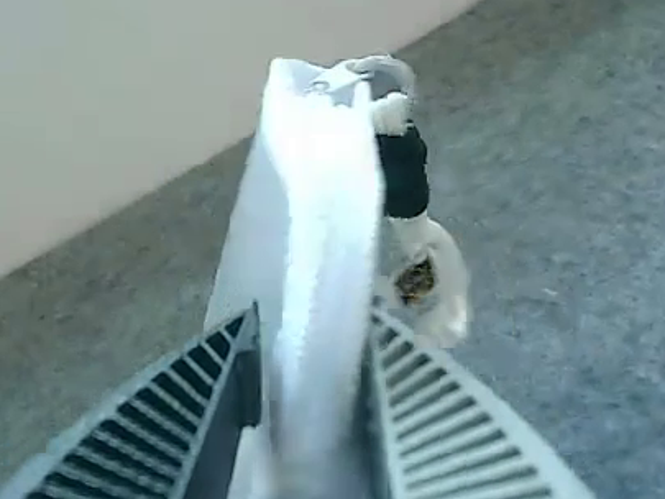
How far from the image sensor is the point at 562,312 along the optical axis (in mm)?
331

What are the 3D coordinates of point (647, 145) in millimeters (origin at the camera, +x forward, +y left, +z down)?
(396, -163, -54)

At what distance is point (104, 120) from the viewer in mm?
481

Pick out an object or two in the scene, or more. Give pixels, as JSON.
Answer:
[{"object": "pouch", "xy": [309, 250]}]

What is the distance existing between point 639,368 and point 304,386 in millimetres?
219

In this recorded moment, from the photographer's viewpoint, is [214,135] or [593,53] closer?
[593,53]

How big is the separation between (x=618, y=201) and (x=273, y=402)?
0.955 ft

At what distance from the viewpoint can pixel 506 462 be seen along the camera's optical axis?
9.2 cm

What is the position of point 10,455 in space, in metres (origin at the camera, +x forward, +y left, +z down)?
(0.361, 0.159, 0.102)

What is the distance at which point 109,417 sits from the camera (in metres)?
0.100

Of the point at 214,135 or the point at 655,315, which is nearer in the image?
the point at 655,315

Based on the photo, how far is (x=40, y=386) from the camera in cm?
39.2

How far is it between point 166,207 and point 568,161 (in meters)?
0.252

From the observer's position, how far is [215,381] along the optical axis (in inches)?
4.53

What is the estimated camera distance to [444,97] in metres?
0.487

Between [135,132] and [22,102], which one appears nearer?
[22,102]

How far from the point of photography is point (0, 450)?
36.5cm

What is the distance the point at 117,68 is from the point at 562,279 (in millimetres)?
302
